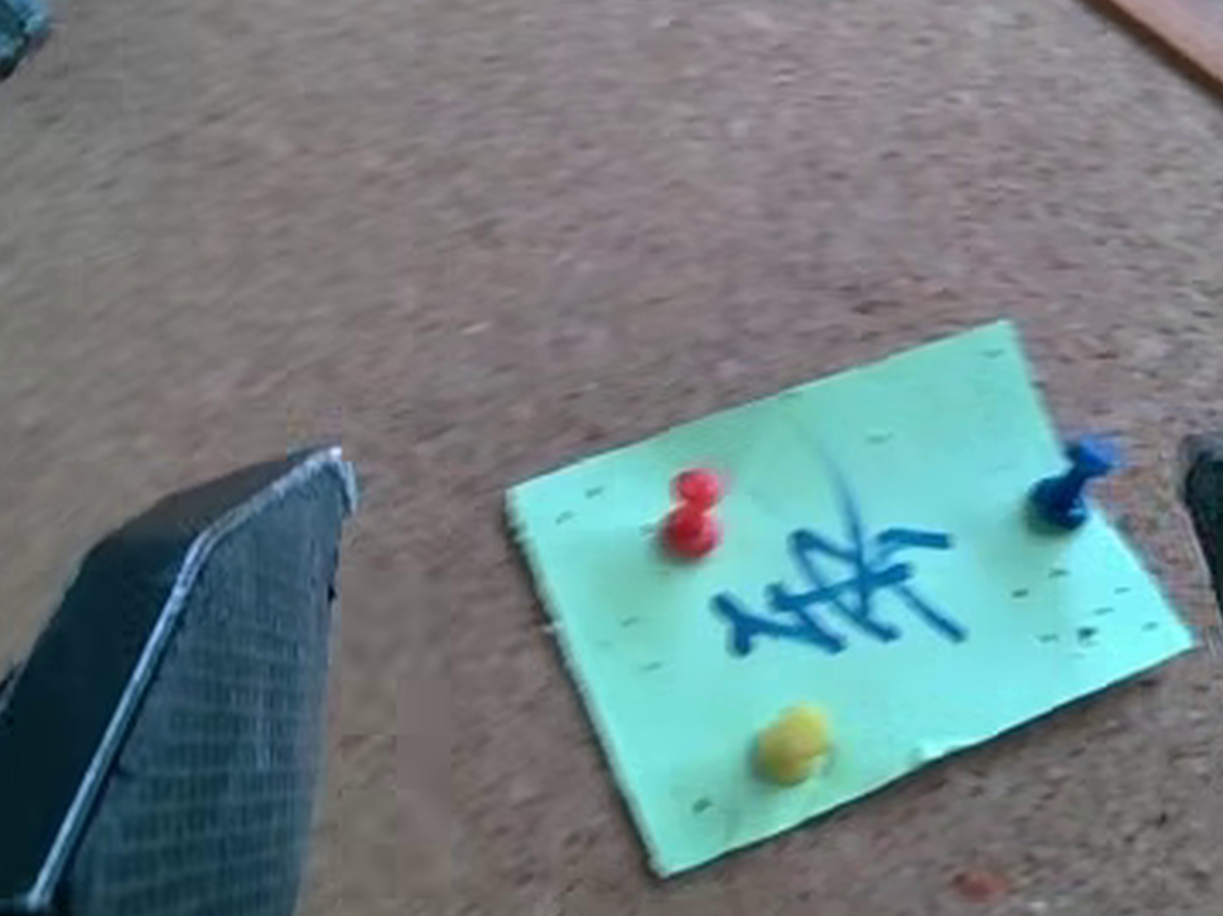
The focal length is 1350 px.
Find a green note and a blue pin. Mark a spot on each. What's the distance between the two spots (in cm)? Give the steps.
Green note: pixel (879, 586), depth ≈ 17.3 cm
Blue pin: pixel (1060, 500), depth ≈ 17.7 cm
Difference in the image plane ≈ 2.7 cm
Depth difference = 17.7 - 17.3 = 0.4 cm
Total distance = sqrt(difference in the image plane^2 + depth difference^2) = sqrt(2.7^2 + 0.4^2) = 2.7 cm
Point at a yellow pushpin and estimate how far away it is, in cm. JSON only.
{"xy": [794, 746], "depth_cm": 15.8}
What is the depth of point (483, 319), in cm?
19.4
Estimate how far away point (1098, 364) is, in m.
0.193
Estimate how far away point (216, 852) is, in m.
0.074
